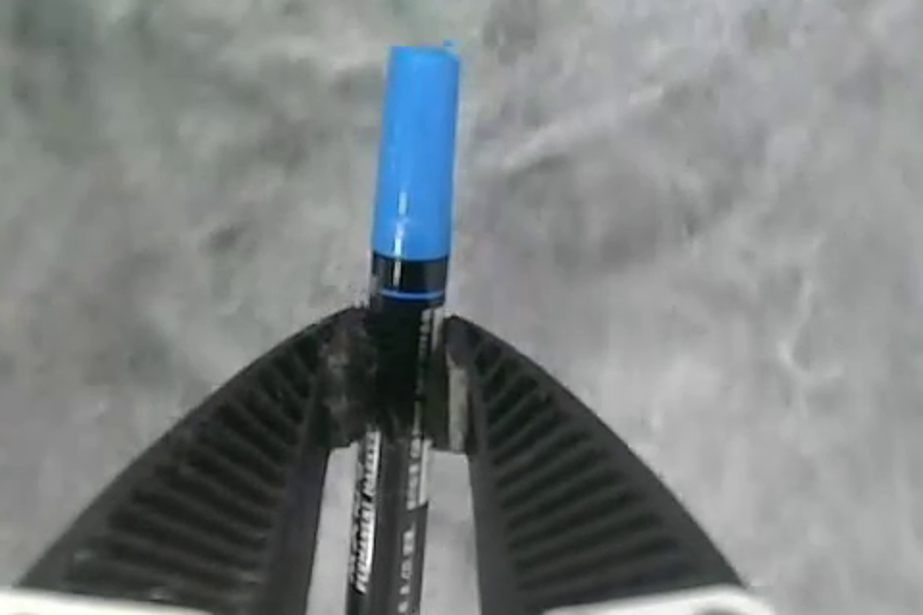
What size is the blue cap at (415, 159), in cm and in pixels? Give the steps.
Physical size ≈ 3.0 cm
Opposite edges: (410, 259), (421, 47)
Apparent size = √((421 - 410)² + (259 - 47)²) = 212 px
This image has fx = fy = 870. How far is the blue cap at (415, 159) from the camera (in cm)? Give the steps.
Distance = focal length × physical size / apparent size = 870 × 3.0 / 212 = 12.3 cm
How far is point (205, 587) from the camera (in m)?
0.082
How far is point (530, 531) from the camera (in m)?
0.092
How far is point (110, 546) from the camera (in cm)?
8.4
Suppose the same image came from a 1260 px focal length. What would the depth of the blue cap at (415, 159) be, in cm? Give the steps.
Distance = focal length × physical size / apparent size = 1260 × 3.0 / 212 = 17.8 cm
